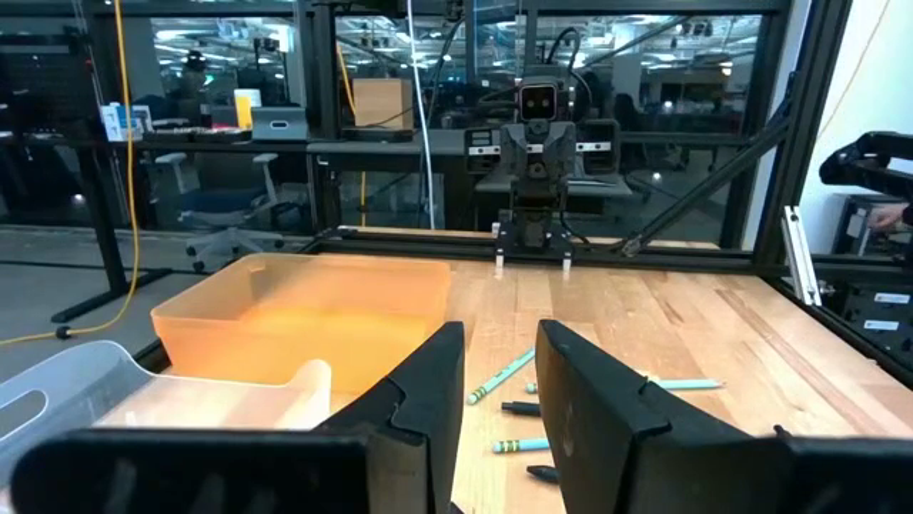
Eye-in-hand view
- Which way is the black pen @ (521, 407), left or right of the gripper jaws?
= right
- Find: distance between gripper tips and the teal pencil @ (477, 394). Use inches. Digits only.
= 12.7
- How far forward until the jaws are level with the black pen @ (521, 407)? Use inches. Digits only.
= 9.1
